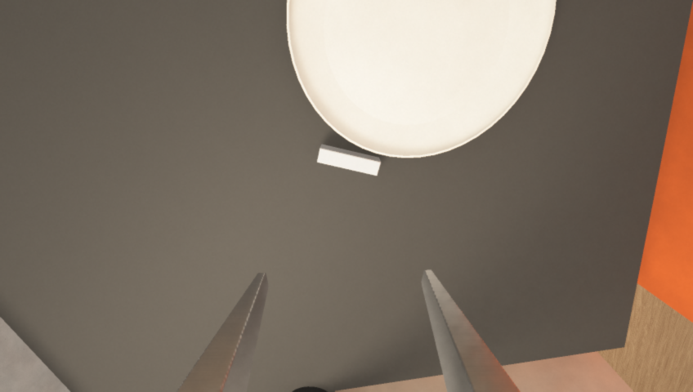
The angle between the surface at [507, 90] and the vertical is 67 deg.
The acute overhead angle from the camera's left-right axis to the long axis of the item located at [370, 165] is 13 deg.
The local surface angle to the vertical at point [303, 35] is 71 deg.
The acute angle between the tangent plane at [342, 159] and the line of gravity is 90 deg.
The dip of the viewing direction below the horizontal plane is 67 deg.
